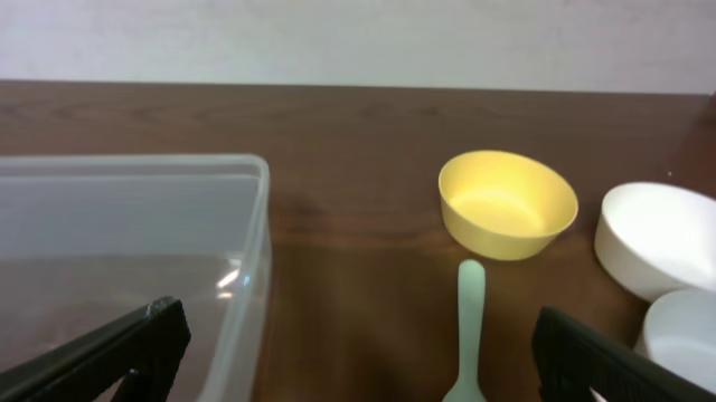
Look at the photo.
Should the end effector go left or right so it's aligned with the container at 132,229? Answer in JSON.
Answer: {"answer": "left"}
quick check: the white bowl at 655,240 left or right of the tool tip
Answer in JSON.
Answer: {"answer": "right"}
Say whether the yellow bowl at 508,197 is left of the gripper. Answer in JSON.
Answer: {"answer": false}
